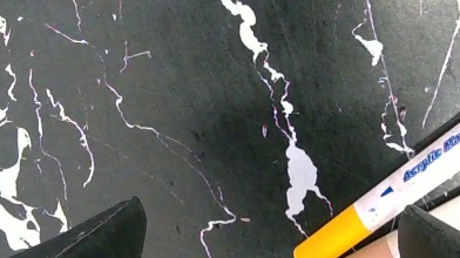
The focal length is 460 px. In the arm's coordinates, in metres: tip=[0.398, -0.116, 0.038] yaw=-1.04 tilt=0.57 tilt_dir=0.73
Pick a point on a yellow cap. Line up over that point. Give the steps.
Yellow cap: pixel (344, 231)
Where the gripper would land: (278, 184)
Error right in the image ≈ 0.026 m
Error up in the image ≈ -0.014 m
Image right, in the arm's axes = (cos(yaw), sin(yaw)) = (cos(-1.04), sin(-1.04)) = (0.506, -0.862)
Image up, in the arm's axes = (-sin(yaw), cos(yaw)) = (0.862, 0.506)
Move = error right · image right + error up · image up = 0.026 · (0.506, -0.862) + (-0.014) · (0.862, 0.506) = (0.001, -0.029) m
New position = tip + move = (0.398, -0.116) + (0.001, -0.029) = (0.399, -0.145) m
Distance to move = √(0.001² + (-0.029)²) = 0.029 m
Lined up before the move (within 0.02 m)? 0.029 ≥ 0.02, so no
